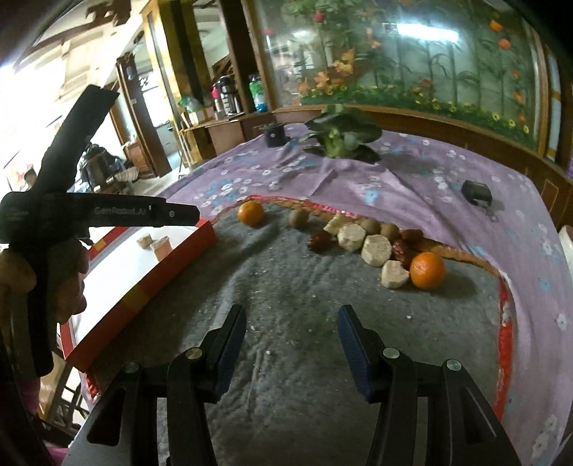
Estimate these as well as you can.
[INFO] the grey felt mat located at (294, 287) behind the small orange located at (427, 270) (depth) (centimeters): 4.9
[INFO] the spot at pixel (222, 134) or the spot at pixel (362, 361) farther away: spot at pixel (222, 134)
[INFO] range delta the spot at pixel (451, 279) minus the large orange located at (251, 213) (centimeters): -10.5
